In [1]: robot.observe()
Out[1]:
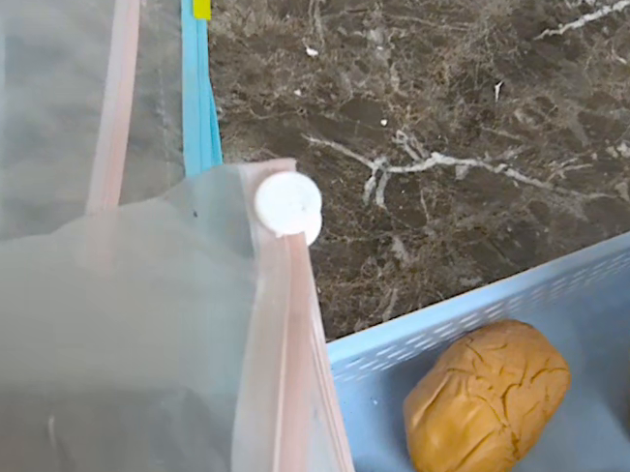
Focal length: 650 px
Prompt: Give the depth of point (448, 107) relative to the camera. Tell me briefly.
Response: About 0.421 meters from the camera.

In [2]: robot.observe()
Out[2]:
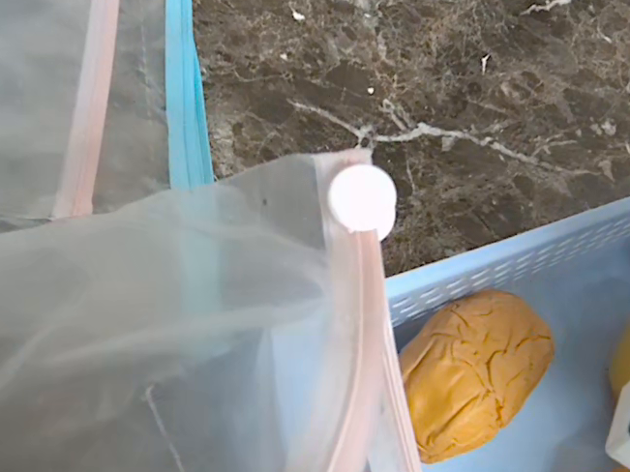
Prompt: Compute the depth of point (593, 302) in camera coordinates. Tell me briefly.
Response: The depth is 0.399 meters.

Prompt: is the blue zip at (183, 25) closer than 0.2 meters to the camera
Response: No.

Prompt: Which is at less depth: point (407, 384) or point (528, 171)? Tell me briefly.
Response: Point (407, 384) is closest.

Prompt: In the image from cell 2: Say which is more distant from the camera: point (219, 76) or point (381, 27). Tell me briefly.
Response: Point (381, 27), by depth.

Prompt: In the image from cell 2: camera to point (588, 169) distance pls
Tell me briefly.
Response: Looks like 0.451 meters.

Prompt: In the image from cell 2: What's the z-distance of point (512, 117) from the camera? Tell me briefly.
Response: Looks like 0.437 meters.

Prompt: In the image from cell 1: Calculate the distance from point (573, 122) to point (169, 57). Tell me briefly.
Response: The distance is about 0.285 meters.

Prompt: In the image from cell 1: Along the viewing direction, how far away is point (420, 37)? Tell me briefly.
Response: Looks like 0.435 meters.

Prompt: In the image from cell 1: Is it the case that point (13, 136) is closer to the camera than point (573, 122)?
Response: Yes.

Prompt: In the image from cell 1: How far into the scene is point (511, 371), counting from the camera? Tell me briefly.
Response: 0.287 meters.

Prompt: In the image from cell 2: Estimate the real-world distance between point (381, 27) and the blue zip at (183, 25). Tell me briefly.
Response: About 0.132 meters apart.

